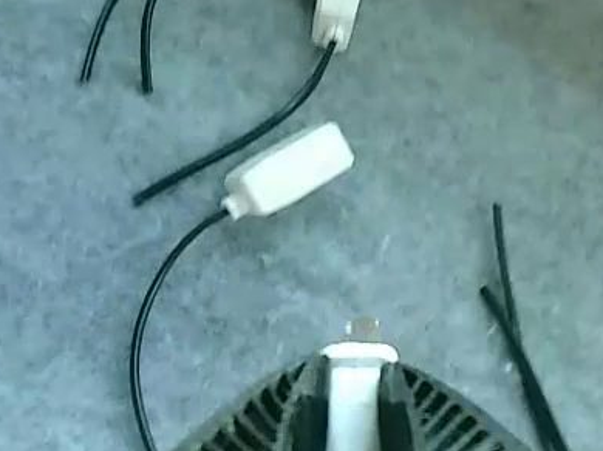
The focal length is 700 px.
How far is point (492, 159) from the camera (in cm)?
35.3
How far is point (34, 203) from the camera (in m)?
0.271
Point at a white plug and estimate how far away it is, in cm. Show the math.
Position in the image: (283, 173)
Edge pixels: (224, 208), (345, 139)
Size in the image = sqrt((345 - 224)**2 + (208 - 139)**2) = 139 px
Physical size ~ 5.7 cm
Distance = focal length * physical size / size in the image = 700 * 5.7 / 139 = 28.7 cm
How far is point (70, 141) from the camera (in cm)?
28.8
